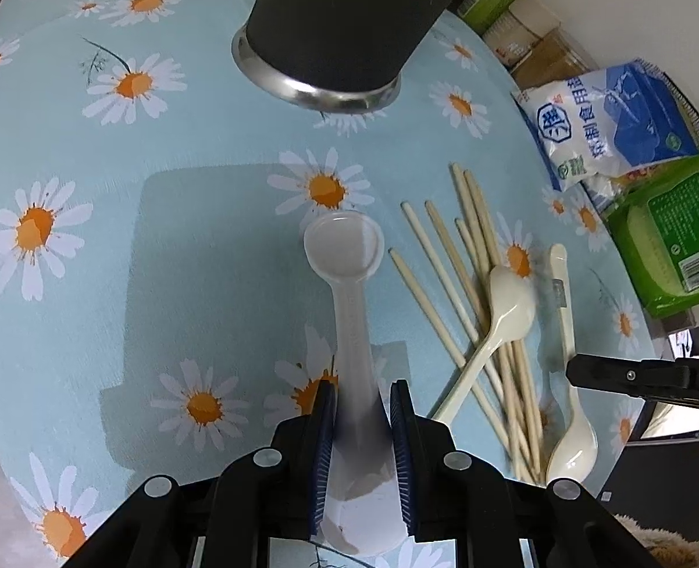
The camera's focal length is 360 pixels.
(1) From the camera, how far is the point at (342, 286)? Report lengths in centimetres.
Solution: Around 13.3 cm.
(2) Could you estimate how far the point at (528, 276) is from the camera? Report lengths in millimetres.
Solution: Close to 217 mm.
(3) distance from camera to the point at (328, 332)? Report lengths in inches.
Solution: It's roughly 6.1 in from the lens.
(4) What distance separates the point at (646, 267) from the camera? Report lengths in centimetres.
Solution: About 26.8 cm from the camera.
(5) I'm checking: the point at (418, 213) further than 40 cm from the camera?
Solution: no
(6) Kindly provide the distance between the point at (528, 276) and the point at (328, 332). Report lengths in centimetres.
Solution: Approximately 14.4 cm.
